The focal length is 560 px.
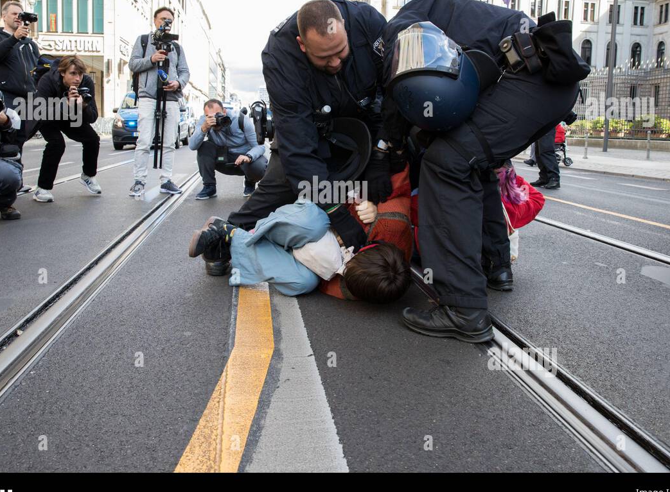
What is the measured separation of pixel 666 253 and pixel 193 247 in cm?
361

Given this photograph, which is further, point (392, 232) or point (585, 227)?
point (585, 227)

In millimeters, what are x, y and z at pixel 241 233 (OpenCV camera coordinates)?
(-588, -78, 3550)

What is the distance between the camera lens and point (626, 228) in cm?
556

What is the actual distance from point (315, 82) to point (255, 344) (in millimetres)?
1621

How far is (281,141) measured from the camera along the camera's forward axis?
3180 millimetres

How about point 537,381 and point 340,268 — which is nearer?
point 537,381

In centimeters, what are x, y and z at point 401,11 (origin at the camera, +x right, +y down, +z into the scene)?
(36, -125, 296)

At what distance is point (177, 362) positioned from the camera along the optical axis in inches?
91.1

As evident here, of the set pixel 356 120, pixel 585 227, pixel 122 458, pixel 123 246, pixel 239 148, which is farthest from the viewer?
pixel 239 148

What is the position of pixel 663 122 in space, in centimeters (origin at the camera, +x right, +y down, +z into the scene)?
(1452, -548, 2470)

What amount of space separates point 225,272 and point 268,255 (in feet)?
1.37

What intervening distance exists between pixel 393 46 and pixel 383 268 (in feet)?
3.68

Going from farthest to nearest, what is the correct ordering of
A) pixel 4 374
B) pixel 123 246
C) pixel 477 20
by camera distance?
1. pixel 123 246
2. pixel 477 20
3. pixel 4 374

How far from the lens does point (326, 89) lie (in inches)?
131

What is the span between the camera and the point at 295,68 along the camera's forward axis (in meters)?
3.20

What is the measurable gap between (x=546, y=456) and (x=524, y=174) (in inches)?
471

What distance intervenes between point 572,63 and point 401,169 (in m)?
1.14

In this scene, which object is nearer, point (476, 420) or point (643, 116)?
point (476, 420)

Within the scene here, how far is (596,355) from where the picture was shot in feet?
8.08

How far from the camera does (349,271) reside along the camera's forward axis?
3040 mm

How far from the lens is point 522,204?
12.5ft
